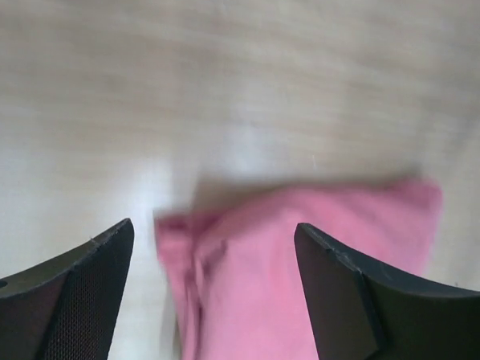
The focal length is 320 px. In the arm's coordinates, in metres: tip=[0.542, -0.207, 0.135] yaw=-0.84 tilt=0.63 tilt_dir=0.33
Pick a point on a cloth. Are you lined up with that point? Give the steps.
Cloth: pixel (229, 259)
Where the gripper would land, going straight down: (180, 169)
Gap right in the image ≈ 0.031 m
Gap up in the image ≈ -0.070 m
Image right, in the arm's axes = (cos(yaw), sin(yaw)) = (cos(-0.84), sin(-0.84)) = (0.667, -0.745)
Image up, in the arm's axes = (-sin(yaw), cos(yaw)) = (0.745, 0.667)
Move = gap right × image right + gap up × image up = 0.031 × (0.667, -0.745) + (-0.070) × (0.745, 0.667) = (-0.031, -0.070) m
Goal = tip + move = (0.542, -0.207) + (-0.031, -0.070) = (0.511, -0.277) m
Length of the move = √((-0.031)² + (-0.070)²) = 0.077 m
Lined up (within 0.02 m)? 0.077 ≥ 0.02, so no
